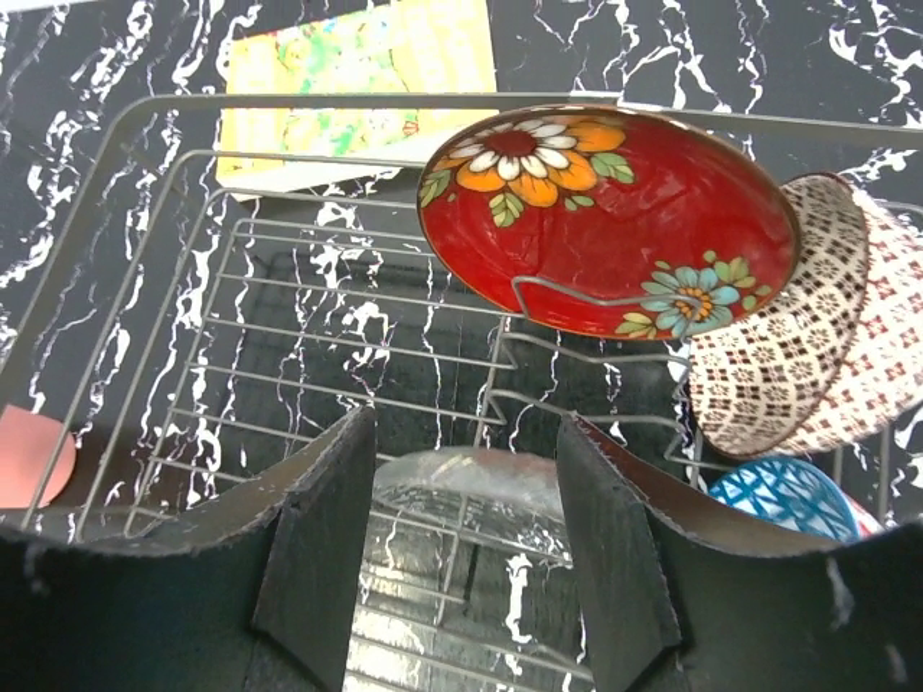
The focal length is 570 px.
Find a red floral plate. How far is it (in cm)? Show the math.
Location: (607, 205)
Endpoints: (420, 188), (796, 256)
Span in the image = √((796 − 420)² + (256 − 188)²) = 382 px
True span ≈ 15.0 cm
Distance = focal length × true span ÷ span in the image = 570 × 15.0 ÷ 382 = 22.4 cm
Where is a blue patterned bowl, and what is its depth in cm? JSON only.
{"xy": [783, 490], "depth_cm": 22.1}
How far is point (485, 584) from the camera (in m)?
0.297
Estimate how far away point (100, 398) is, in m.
0.383
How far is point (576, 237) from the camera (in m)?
0.254
